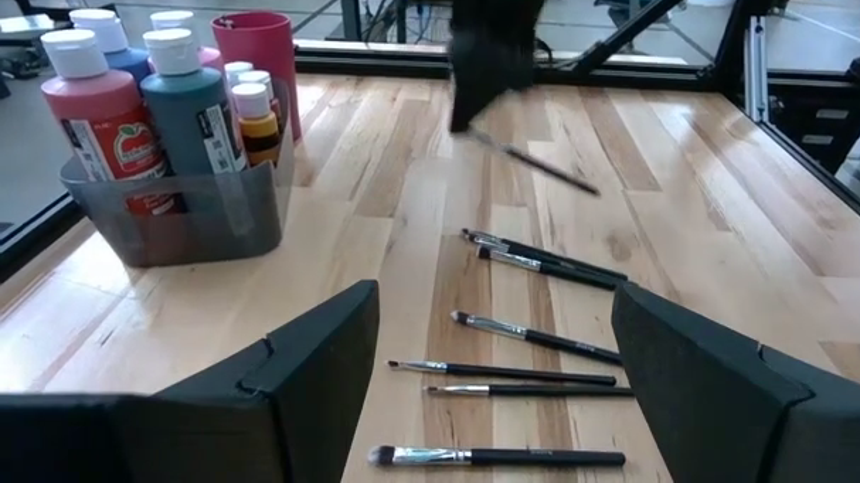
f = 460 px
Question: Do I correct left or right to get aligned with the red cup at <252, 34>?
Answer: Left.

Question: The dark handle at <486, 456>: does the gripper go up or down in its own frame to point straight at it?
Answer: Down.

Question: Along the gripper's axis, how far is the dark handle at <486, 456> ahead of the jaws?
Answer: 3.6in.

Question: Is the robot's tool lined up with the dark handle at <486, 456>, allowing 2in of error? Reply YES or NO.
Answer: NO.

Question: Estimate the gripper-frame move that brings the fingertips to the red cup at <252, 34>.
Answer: Left 8.3in / up 3.4in / forward 15.2in.

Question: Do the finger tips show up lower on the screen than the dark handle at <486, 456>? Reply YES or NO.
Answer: NO.

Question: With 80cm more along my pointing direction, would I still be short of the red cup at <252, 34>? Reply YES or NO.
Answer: NO.

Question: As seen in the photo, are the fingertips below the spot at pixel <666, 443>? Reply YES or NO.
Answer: NO.

